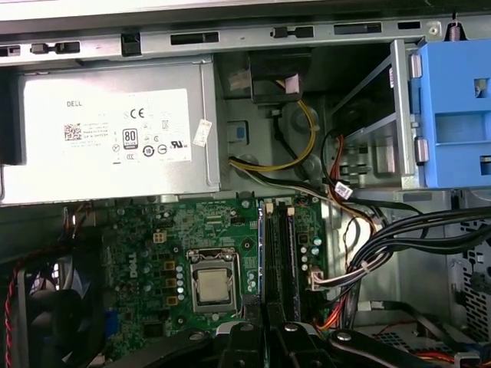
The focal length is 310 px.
A grasp on the grey box requires a jaw opening of about 79 millimetres.
The span of the grey box along its longest direction is 117 millimetres.
The picture puts the grey box at a depth of 179 millimetres.
